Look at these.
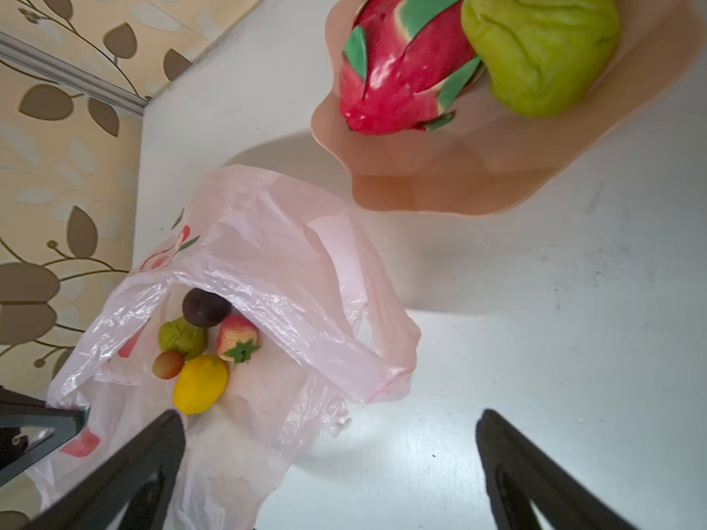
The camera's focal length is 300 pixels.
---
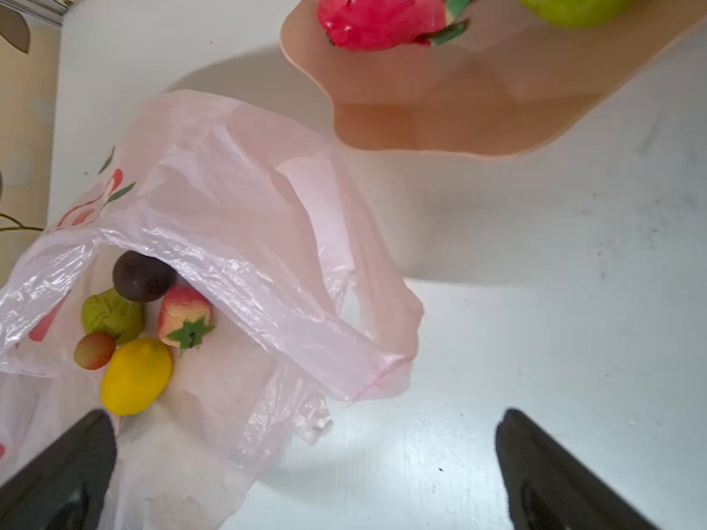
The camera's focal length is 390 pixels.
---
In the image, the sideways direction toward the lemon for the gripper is left.
